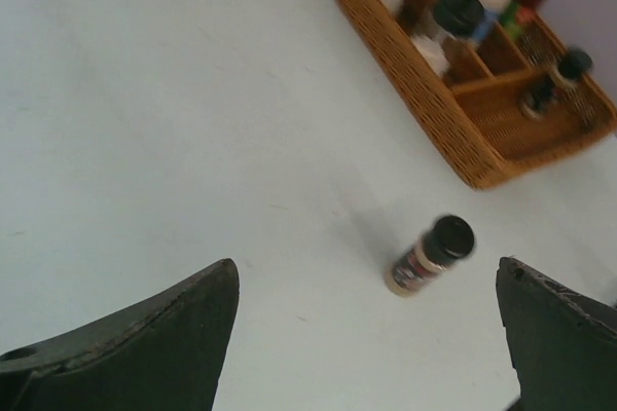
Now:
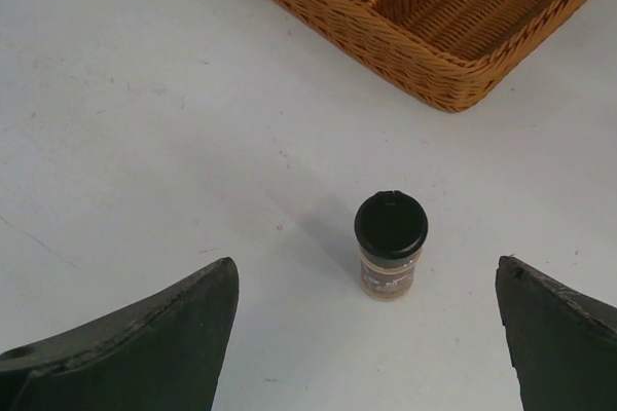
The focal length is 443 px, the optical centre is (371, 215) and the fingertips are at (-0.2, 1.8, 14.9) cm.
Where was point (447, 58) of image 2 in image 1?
[492, 149]
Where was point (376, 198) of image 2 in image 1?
[449, 217]
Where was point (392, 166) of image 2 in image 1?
[426, 207]
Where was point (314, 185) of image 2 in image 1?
[368, 195]
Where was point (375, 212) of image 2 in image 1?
[447, 225]
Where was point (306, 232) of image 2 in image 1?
[354, 226]
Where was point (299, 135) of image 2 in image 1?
[366, 155]
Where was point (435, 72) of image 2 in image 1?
[480, 156]
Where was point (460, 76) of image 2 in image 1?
[494, 165]
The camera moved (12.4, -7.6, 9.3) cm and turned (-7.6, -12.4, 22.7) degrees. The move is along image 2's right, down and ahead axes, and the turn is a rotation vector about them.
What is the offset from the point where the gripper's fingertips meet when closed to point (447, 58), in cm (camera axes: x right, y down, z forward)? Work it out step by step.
In image 1: (492, 149)
Lens distortion: small
With the camera's turn undone = (492, 149) rotated by (7.6, 12.4, -22.7) degrees = (555, 13)
Disparity in x = 555 - 447 = 108 px
Pixels from centre = 555 - 371 = 184 px
Depth = (focal length * move right - pixels from centre * move ahead) / disparity = (443 * 12.4 - 184 * 9.3) / 108 = (5493.2 - 1711.2) / 108 = 3782 / 108 = 35.0 cm
Right of the camera = (x - centre x) * depth / focal length = (447 - 371) * 35.0 / 443 = 6.0 cm
Down from the camera = (y - centre y) * depth / focal length = (58 - 215) * 35.0 / 443 = -12.4 cm
Offset = (right, down, depth) - fingertips = (6.0, -12.4, 35.0) - (-0.2, 1.8, 14.9) = (6.2, -14.2, 20.1) cm
Is that point where the fingertips would close? no
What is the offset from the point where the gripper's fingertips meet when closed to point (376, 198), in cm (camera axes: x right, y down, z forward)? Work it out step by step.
In image 1: (449, 217)
Lens distortion: small
With the camera's turn undone = (449, 217) rotated by (7.6, 12.4, -22.7) degrees = (535, 105)
Disparity in x = 535 - 376 = 159 px
Pixels from centre = 535 - 371 = 164 px
Depth = (focal length * move right - pixels from centre * move ahead) / disparity = (443 * 12.4 - 164 * 9.3) / 159 = (5493.2 - 1525.2) / 159 = 3968 / 159 = 25.0 cm
Right of the camera = (x - centre x) * depth / focal length = (376 - 371) * 25.0 / 443 = 0.3 cm
Down from the camera = (y - centre y) * depth / focal length = (198 - 215) * 25.0 / 443 = -1.0 cm
Offset = (right, down, depth) - fingertips = (0.3, -1.0, 25.0) - (-0.2, 1.8, 14.9) = (0.5, -2.8, 10.1) cm
Is that point where the fingertips would close? no
